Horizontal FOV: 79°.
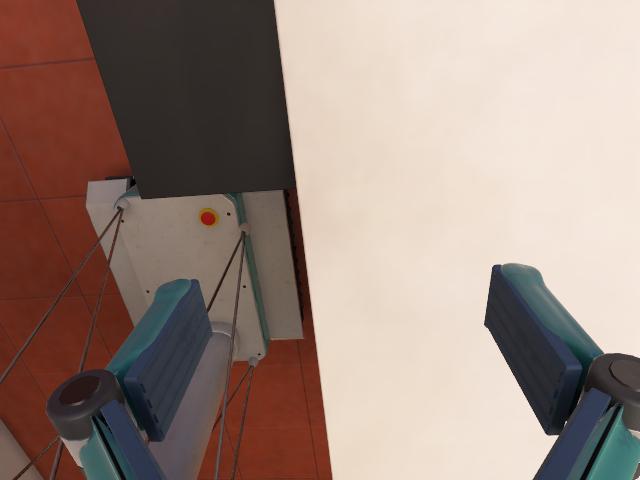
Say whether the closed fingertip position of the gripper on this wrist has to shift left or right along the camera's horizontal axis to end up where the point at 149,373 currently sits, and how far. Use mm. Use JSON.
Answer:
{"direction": "left", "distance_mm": 51}

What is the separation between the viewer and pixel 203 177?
0.571 meters

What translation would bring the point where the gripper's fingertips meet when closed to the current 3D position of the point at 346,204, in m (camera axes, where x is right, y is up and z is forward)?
(0.010, 0.044, 0.124)

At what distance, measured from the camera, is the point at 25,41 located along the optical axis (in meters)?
0.942

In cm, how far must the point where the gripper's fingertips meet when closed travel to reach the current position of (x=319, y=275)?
15.2

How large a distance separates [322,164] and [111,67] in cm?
41.4

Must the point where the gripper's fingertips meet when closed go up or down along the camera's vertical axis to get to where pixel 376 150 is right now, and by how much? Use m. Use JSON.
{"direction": "up", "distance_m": 0.076}

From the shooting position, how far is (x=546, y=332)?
9.6 centimetres

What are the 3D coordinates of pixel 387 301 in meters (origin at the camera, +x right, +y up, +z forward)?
(0.051, -0.047, 0.295)

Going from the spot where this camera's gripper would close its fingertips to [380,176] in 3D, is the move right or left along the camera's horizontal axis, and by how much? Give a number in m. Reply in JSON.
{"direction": "right", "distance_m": 0.031}

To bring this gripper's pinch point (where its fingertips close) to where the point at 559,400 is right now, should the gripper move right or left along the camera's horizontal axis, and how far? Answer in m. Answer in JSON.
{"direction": "right", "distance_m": 0.048}

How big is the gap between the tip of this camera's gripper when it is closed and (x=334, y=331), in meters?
0.185

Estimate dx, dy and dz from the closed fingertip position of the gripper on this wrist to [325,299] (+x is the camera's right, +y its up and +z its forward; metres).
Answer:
(-0.004, -0.025, 0.162)

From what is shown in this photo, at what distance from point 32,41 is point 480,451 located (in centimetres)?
123.0

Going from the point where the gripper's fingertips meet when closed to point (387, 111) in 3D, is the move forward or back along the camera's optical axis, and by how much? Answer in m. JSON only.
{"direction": "forward", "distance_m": 0.095}

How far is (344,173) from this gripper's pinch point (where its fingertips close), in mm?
131

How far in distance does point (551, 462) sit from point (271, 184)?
0.531 metres

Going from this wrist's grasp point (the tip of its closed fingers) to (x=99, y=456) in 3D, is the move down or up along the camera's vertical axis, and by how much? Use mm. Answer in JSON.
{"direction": "down", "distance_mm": 25}

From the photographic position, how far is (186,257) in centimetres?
96.0

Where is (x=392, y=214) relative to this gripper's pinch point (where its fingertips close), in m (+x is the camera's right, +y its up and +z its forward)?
(0.041, 0.038, 0.126)
